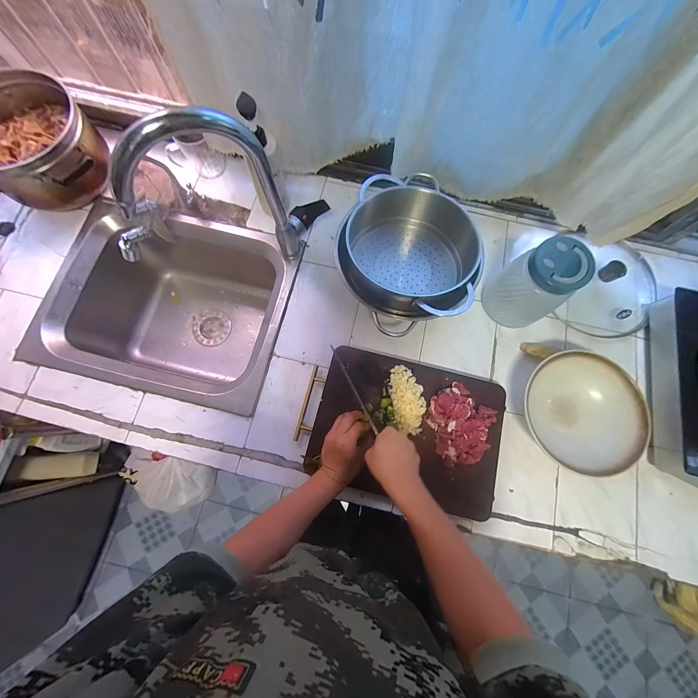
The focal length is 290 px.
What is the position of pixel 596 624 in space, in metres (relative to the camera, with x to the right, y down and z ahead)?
(0.916, 1.018, 1.084)

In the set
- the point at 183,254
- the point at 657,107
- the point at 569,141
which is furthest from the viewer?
the point at 183,254

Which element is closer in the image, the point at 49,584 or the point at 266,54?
the point at 266,54

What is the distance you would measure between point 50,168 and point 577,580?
1.986m

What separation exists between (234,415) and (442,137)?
65.8 centimetres

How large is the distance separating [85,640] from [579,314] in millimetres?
863

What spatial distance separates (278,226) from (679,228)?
84.2 cm

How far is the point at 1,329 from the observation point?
23.29 inches

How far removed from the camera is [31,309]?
610mm

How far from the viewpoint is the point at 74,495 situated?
874 millimetres

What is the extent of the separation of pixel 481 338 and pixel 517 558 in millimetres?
1038

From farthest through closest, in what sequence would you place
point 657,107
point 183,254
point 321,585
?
point 183,254, point 657,107, point 321,585

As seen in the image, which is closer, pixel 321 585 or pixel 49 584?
pixel 321 585

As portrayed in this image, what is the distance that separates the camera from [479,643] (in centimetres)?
27.3

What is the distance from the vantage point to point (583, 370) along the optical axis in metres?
0.538

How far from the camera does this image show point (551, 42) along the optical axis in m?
0.382

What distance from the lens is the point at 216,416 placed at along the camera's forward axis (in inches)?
22.67

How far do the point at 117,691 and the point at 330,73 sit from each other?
733mm

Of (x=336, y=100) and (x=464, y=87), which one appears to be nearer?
(x=464, y=87)

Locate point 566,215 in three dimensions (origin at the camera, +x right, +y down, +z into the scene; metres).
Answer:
(0.439, -0.270, 0.591)

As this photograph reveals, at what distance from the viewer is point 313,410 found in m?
0.580

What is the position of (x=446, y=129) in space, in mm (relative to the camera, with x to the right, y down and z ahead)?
(175, -395, 527)

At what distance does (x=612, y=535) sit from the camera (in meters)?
0.535
